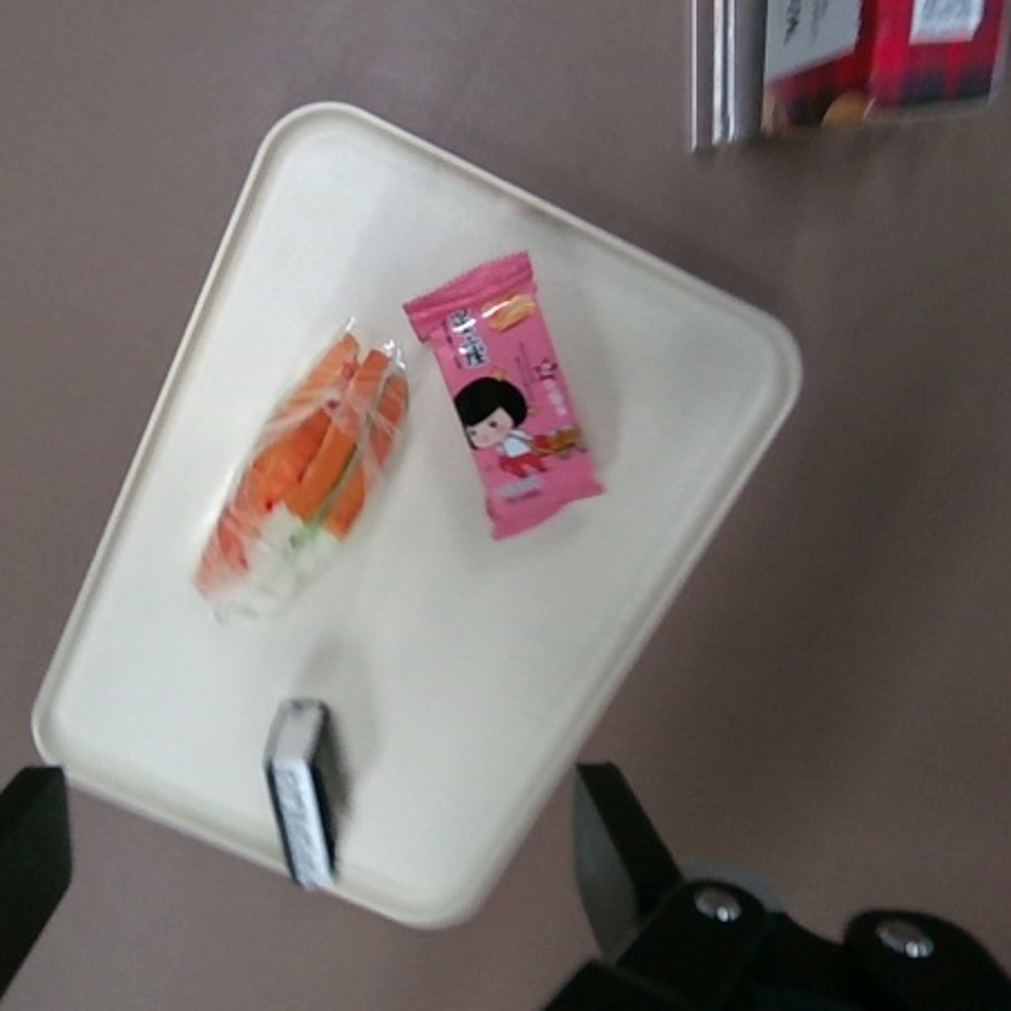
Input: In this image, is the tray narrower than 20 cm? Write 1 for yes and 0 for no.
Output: 0
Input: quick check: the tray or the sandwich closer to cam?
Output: sandwich
